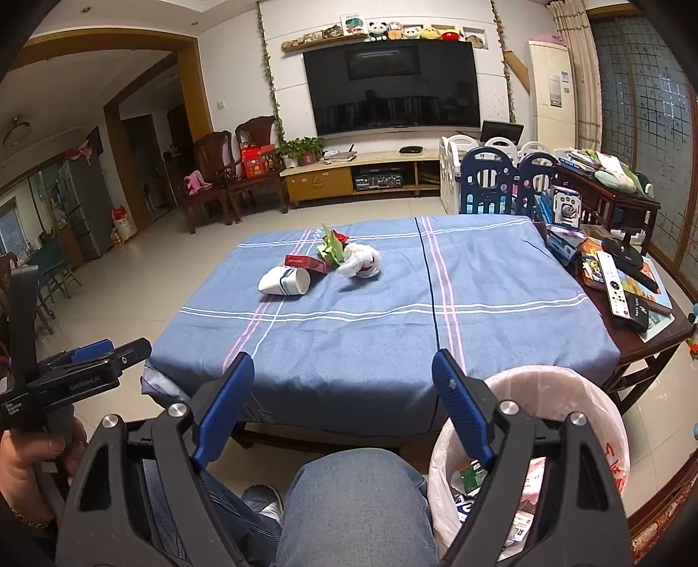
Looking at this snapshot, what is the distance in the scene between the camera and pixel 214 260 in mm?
1946

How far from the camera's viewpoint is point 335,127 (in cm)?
240.6

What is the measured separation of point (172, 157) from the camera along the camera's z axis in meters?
3.839

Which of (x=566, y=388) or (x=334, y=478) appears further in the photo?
(x=566, y=388)

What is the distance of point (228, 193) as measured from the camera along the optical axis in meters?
2.454

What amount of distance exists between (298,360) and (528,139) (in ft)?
10.353

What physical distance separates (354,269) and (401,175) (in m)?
2.060

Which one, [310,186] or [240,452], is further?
[310,186]

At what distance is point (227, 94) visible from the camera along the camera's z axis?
2.297 m

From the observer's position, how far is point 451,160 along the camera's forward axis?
1.491m

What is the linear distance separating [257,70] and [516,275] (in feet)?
10.209

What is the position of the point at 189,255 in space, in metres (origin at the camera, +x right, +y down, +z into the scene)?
(-1.438, -0.258, 2.152)

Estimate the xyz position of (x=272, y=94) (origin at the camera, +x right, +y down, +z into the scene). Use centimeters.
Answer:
(-79.6, -201.7, 227.9)

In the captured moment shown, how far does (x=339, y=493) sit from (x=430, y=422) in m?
0.214

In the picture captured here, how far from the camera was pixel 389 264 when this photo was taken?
576mm

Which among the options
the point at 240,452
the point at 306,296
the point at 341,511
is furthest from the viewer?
the point at 240,452

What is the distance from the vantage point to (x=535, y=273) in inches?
18.40
